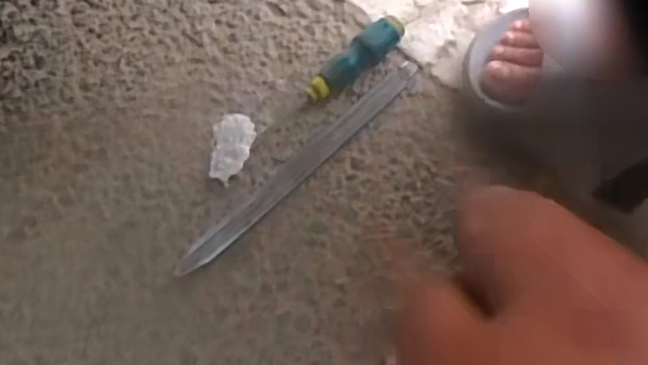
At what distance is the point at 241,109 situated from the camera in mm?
564

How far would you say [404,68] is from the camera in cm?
57.0

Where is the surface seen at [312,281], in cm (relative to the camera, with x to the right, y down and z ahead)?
(-1.0, 8.0, 52.2)

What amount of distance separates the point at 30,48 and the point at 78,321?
25.1 centimetres

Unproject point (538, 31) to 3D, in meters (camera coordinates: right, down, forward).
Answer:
(0.183, -0.129, 0.539)

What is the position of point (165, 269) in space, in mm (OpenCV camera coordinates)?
(-129, 70, 525)

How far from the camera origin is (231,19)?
588mm

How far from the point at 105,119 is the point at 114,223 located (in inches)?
3.70

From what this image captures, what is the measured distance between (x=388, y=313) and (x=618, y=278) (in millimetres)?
430

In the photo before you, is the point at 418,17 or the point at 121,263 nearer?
the point at 121,263

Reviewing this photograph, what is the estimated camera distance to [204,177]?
1.799 feet

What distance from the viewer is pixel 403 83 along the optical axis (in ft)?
1.86

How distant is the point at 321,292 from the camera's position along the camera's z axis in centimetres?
52.1

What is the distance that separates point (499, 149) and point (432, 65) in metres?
0.10

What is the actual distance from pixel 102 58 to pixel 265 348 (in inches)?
11.62

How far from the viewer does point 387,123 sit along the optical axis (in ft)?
1.84

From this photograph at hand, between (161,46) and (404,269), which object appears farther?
(161,46)

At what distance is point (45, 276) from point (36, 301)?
0.068 feet

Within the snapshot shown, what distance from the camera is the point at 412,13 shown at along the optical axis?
586 mm

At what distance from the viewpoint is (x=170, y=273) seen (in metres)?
0.52

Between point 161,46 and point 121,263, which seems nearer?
point 121,263
